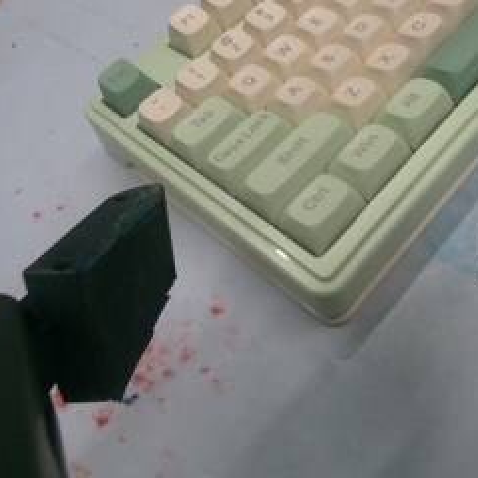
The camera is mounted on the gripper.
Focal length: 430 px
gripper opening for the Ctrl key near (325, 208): 2.2 centimeters
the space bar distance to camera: 14.3 centimeters
